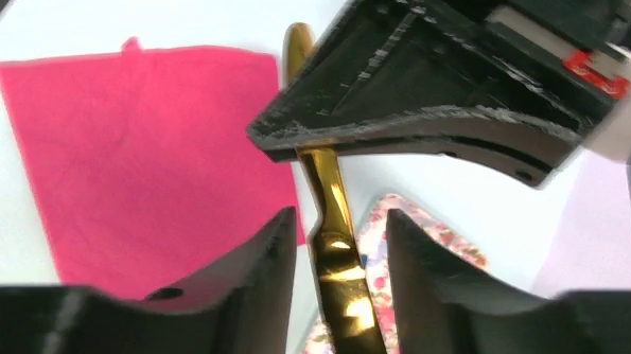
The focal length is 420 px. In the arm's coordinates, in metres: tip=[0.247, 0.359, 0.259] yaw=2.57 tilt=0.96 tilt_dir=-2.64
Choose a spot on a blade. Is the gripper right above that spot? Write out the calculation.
Blade: pixel (350, 283)
Where the gripper would land: (340, 217)
Offset right in the picture ≈ -0.006 m (measured parallel to the ground, though from here the point appears right of the landing spot)
Offset up in the picture ≈ -0.019 m
Picture right, in the arm's axes = (cos(yaw), sin(yaw)) = (cos(2.57), sin(2.57)) = (-0.841, 0.541)
Picture up, in the arm's axes = (-sin(yaw), cos(yaw)) = (-0.541, -0.841)
Move = offset right · picture right + offset up · picture up = -0.006 · (-0.841, 0.541) + (-0.019) · (-0.541, -0.841) = (0.015, 0.013) m
Target = tip + move = (0.247, 0.359) + (0.015, 0.013) = (0.262, 0.372) m
Distance to move = √(0.015² + 0.013²) = 0.01985 m
Lined up (within 0.02 m)? 0.01985 < 0.02, so yes
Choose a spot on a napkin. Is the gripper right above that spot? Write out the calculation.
Napkin: pixel (137, 146)
Where the gripper would land: (340, 217)
Offset right in the picture ≈ -0.034 m
Offset up in the picture ≈ 0.022 m
Picture right, in the arm's axes = (cos(yaw), sin(yaw)) = (cos(2.57), sin(2.57)) = (-0.841, 0.541)
Picture up, in the arm's axes = (-sin(yaw), cos(yaw)) = (-0.541, -0.841)
Move = offset right · picture right + offset up · picture up = -0.034 · (-0.841, 0.541) + 0.022 · (-0.541, -0.841) = (0.017, -0.037) m
Target = tip + move = (0.247, 0.359) + (0.017, -0.037) = (0.264, 0.322) m
Distance to move = √(0.017² + (-0.037)²) = 0.041 m
Lined up (within 0.02 m)? 0.041 ≥ 0.02, so no
